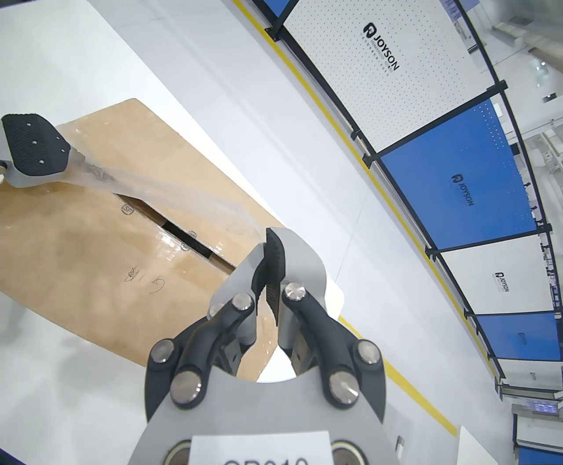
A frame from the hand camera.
greater camera distance (the spot at 228,5, the spot at 429,193): The spot at 429,193.
the spot at 228,5 to the spot at 368,204 dist: 6.3 ft.
sensor-to-spot at 400,248 distance: 7.2 ft.
